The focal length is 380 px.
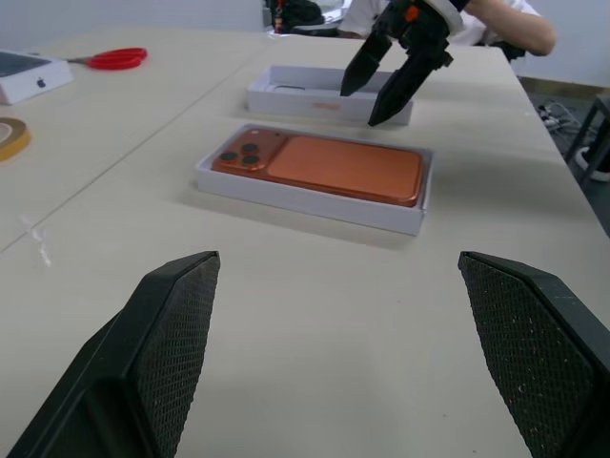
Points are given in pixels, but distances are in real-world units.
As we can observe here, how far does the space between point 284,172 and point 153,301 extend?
216mm

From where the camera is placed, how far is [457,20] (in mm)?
298

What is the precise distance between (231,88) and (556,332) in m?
0.475

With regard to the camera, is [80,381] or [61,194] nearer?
[80,381]

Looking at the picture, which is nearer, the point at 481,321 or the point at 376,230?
the point at 481,321

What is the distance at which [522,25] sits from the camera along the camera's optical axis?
2.800 ft

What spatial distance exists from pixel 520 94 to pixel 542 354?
1.627 feet

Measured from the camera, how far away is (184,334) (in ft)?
0.246

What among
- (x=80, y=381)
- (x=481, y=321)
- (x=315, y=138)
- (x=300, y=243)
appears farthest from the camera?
(x=315, y=138)

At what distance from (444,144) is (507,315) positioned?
306mm

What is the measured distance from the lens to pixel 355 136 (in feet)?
1.199

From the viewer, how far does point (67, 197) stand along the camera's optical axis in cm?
28.5

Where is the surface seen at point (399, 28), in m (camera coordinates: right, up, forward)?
(0.080, 0.173, 0.318)

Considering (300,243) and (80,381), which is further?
(300,243)

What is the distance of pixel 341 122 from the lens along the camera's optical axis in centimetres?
39.1

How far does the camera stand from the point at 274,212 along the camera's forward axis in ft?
0.891

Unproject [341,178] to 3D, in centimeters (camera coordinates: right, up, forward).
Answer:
(2.6, 3.7, 26.9)

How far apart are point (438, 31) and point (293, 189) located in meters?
0.184

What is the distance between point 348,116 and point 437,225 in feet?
0.601

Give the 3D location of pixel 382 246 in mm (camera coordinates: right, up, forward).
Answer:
(49, -11, 242)

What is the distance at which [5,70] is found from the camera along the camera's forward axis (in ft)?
1.463

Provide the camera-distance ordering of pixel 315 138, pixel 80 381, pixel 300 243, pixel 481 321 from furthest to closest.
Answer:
1. pixel 315 138
2. pixel 300 243
3. pixel 481 321
4. pixel 80 381

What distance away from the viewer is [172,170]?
315 millimetres
